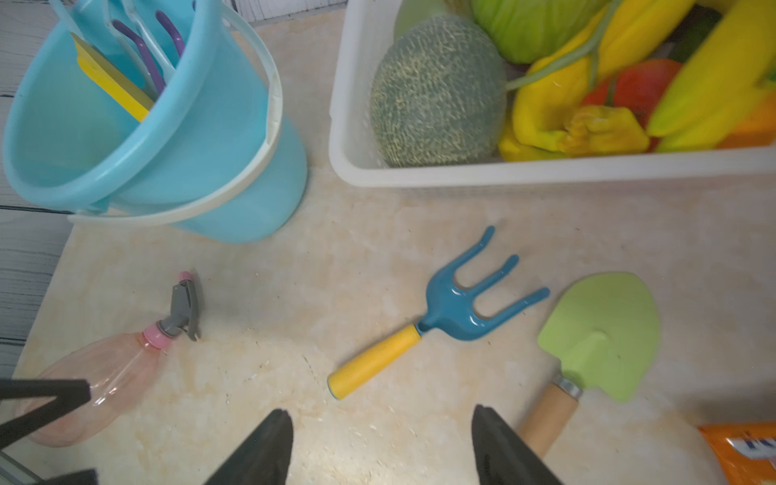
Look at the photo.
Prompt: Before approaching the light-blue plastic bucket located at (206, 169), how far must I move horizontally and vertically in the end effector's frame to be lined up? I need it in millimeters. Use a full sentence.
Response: Aligning the claw with the light-blue plastic bucket located at (206, 169) in the gripper frame takes 138 millimeters left and 50 millimeters up.

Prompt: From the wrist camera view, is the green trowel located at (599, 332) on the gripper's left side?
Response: No.

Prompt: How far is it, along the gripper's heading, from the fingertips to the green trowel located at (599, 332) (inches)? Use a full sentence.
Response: Depth-wise, along the approach, the green trowel located at (599, 332) lies in front of the fingers by 4.3 inches.

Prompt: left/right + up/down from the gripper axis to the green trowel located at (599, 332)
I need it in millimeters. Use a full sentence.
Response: In the gripper's frame, pointing the fingers straight at the green trowel located at (599, 332) calls for a shift of 175 millimeters right and 61 millimeters down.

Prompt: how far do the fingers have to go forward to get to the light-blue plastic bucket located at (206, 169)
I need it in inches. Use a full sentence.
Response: The forward offset of the light-blue plastic bucket located at (206, 169) from the gripper's fingertips along the approach axis is 6.0 inches.

